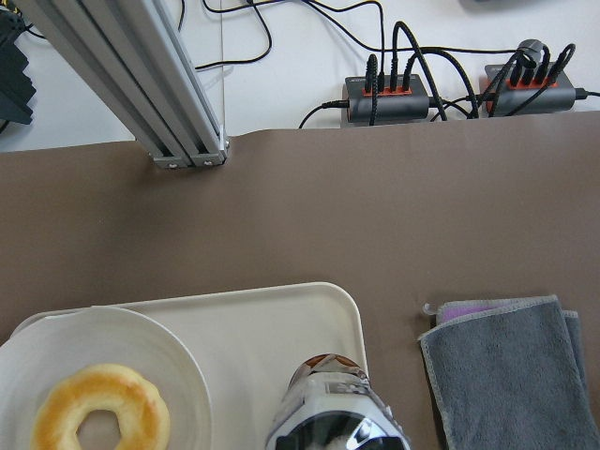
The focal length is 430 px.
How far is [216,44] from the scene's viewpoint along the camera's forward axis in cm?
57.3

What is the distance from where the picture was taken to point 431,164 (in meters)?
0.416

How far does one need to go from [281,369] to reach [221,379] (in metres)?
0.052

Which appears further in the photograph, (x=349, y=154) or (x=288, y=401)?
(x=349, y=154)

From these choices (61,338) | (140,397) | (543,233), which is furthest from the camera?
(543,233)

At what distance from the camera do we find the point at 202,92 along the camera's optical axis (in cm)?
33.2

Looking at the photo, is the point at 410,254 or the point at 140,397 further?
the point at 410,254

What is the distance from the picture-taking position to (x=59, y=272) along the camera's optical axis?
398mm

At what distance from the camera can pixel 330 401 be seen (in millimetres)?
197

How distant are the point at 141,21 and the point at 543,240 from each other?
14.63 inches

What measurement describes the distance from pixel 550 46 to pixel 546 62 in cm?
9.1

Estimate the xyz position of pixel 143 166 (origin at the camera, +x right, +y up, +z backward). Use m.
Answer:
(-0.152, 0.055, -0.420)

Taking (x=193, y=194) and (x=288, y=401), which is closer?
(x=288, y=401)

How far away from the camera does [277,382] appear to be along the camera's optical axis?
372 millimetres

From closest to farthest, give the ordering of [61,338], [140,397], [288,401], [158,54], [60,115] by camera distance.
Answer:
[288,401], [158,54], [140,397], [61,338], [60,115]

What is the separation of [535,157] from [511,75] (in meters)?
0.141

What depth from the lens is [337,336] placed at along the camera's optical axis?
38.0 centimetres

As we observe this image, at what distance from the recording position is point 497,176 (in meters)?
0.413

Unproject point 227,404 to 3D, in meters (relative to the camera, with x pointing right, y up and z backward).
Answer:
(-0.063, -0.154, -0.368)

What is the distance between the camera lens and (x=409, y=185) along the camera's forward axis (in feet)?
1.352

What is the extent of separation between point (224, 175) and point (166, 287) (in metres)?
0.117

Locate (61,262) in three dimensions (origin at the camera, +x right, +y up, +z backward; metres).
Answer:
(-0.221, -0.036, -0.400)

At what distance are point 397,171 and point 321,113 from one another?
167 mm
